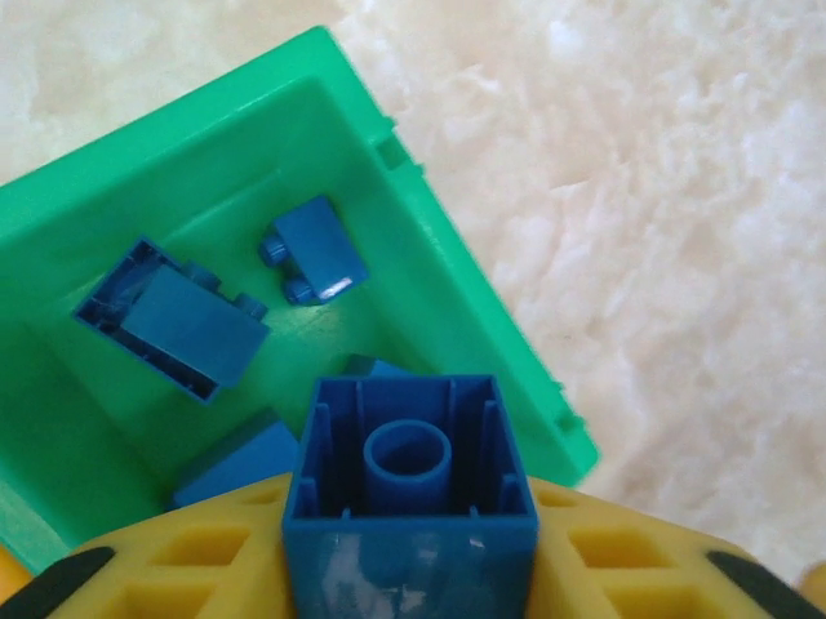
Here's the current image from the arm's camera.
<question>Seen from the wrist camera, is moving the blue brick @ (x=411, y=464) toward the blue legos a move to the right or to the left?</question>
<answer>left</answer>
<question>Toward which side of the frame must the green bin @ (x=420, y=232) be moved to get to the blue legos? Say left or right.</question>
<answer>left</answer>
<question>Moving the green bin @ (x=420, y=232) so it sits at the blue brick @ (x=411, y=464): farther from the camera, or closer to the camera?</question>
<answer>closer</answer>
<question>Determine whether a 10 centimetres forward translation of the gripper moves the fingertips beyond the point level with the blue legos. (Y/N)</question>
<answer>Y</answer>
<question>Taking the blue legos as the starting point, is the blue brick @ (x=411, y=464) up or down in the frame?</question>
<answer>down</answer>
<question>On screen, must the blue brick @ (x=411, y=464) move down or up to reach the green bin @ (x=420, y=232)?</question>
<answer>up</answer>
